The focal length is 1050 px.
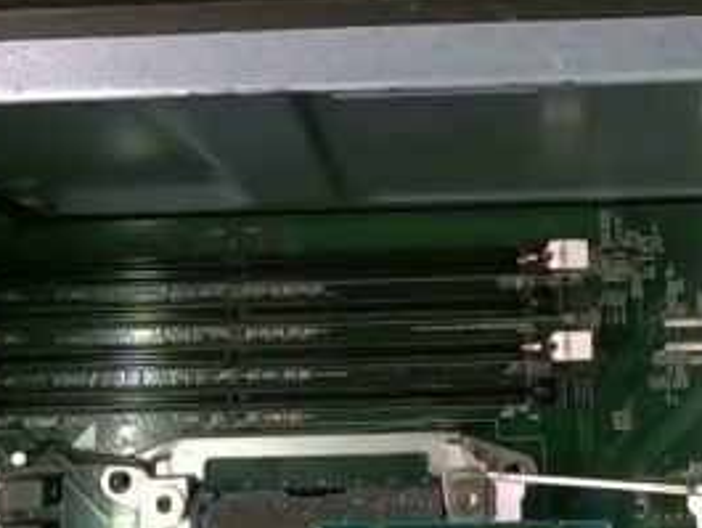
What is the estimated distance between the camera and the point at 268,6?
10.8 cm

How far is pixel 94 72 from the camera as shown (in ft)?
0.357

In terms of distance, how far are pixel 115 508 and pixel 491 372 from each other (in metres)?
0.095

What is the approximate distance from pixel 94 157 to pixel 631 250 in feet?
0.419

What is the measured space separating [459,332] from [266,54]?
151 millimetres

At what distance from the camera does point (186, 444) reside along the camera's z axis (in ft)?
0.830

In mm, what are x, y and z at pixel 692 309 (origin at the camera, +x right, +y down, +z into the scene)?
(82, 11, 249)

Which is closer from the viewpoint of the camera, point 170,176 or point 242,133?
point 242,133

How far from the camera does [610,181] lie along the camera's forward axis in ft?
0.756

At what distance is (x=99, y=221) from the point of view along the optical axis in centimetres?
26.0

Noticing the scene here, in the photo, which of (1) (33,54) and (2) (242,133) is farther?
(2) (242,133)

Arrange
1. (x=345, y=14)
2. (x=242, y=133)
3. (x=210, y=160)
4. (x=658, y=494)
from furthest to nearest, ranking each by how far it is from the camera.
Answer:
(x=658, y=494) → (x=210, y=160) → (x=242, y=133) → (x=345, y=14)

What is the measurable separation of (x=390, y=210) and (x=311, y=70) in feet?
0.486

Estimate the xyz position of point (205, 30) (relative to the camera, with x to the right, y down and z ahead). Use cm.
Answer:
(-1.5, -2.4, 10.8)

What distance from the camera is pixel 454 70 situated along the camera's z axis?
107mm

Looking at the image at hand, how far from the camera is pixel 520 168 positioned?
0.215 metres

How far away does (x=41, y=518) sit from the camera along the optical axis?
25.2 centimetres

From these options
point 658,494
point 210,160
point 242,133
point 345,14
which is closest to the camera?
point 345,14

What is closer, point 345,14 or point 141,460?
point 345,14

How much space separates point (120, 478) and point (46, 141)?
0.096m

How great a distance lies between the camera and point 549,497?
24.2cm

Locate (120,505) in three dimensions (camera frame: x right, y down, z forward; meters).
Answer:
(-0.055, 0.057, 0.253)

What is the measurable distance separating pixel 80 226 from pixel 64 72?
0.511 ft
